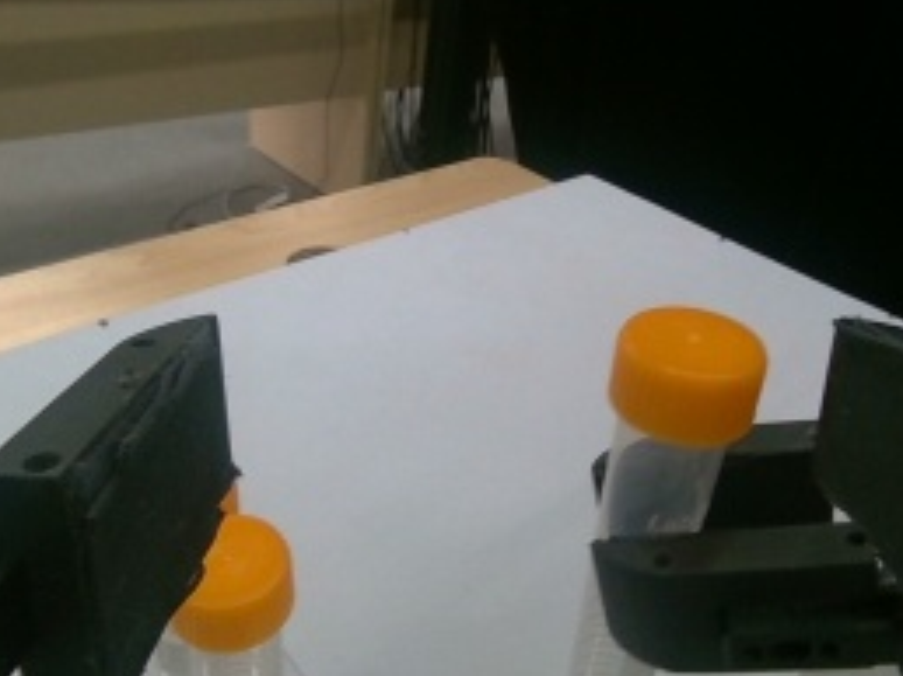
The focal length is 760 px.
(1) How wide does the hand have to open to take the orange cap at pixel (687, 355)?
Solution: 19 mm
